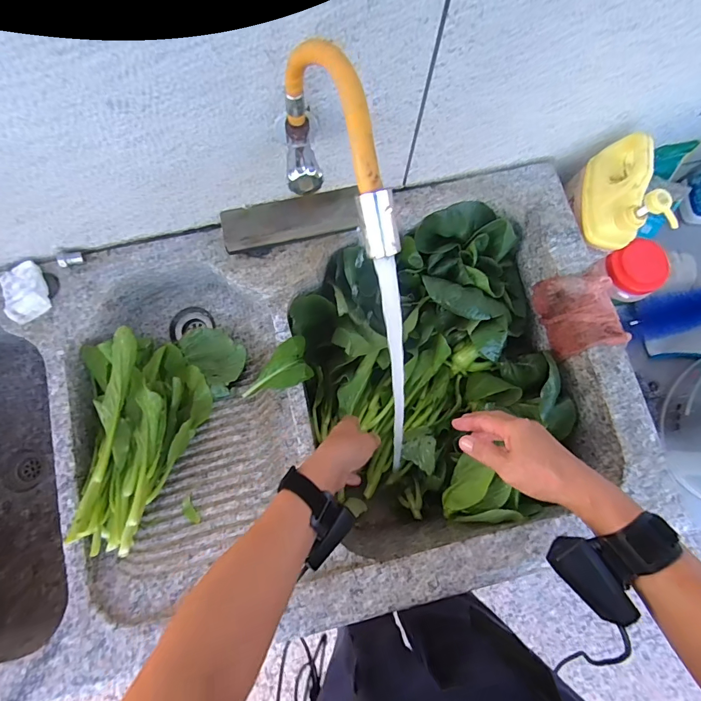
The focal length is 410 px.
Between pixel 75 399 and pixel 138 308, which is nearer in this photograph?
pixel 75 399

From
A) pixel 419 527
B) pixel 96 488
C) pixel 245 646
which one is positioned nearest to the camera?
pixel 245 646

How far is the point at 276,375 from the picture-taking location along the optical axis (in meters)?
0.575

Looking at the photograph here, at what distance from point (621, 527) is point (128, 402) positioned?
21.88 inches

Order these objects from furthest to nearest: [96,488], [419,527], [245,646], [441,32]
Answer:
[419,527]
[96,488]
[441,32]
[245,646]

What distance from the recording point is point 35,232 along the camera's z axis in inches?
19.90

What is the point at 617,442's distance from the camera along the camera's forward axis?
1.738 ft

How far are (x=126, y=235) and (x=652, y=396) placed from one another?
850mm

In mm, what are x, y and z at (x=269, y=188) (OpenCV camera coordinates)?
(-105, -210, 528)

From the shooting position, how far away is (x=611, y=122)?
55.4 centimetres

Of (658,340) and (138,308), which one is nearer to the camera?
(138,308)

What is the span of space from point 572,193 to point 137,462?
0.736m

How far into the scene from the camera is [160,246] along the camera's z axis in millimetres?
570

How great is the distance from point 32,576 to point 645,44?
108.5cm

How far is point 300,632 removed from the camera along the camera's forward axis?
1.547ft

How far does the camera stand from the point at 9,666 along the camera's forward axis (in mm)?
455

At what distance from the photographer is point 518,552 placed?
0.495 m

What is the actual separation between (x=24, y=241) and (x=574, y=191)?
77.4 centimetres

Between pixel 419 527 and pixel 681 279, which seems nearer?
pixel 419 527

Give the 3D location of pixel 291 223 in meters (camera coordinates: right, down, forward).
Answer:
(-0.079, -0.170, 0.544)

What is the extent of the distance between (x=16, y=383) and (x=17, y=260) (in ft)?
0.909

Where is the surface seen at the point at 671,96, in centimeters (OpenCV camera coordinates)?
(41.7, -33.0, 53.0)

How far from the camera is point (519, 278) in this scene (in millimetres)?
666
